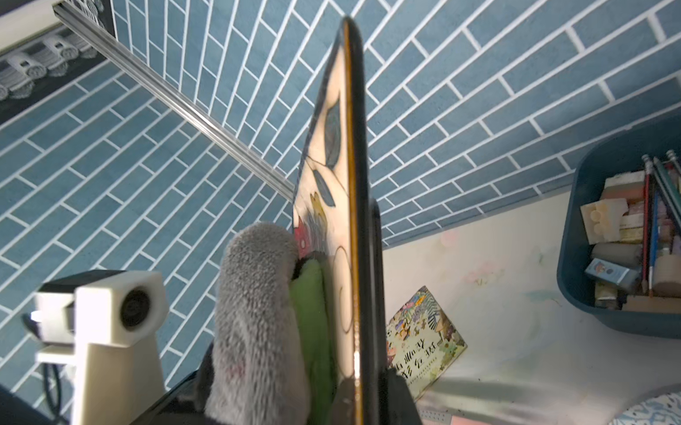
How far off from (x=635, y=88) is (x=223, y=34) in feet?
2.183

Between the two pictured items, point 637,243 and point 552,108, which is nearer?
point 637,243

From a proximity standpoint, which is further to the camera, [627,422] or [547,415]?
[547,415]

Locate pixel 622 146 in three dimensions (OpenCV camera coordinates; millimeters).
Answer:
(375, -82, 367)

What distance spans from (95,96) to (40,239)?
30.6 centimetres

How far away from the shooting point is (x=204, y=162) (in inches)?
31.49

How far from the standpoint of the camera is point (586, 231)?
0.355 meters

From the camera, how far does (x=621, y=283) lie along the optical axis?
296 millimetres

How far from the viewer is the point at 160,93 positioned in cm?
77.1

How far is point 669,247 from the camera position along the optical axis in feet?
0.951

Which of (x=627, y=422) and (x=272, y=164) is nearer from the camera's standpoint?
(x=627, y=422)

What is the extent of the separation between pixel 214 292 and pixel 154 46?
1.768ft

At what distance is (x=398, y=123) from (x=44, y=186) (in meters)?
0.694

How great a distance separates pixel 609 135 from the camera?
1.319ft

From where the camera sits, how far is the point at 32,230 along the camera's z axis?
1.977ft

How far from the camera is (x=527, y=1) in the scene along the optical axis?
1.122 ft

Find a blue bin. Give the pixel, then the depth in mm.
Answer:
(671,328), 244 mm

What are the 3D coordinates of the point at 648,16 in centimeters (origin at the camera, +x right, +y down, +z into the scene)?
(33.4, -19.9, 30.0)
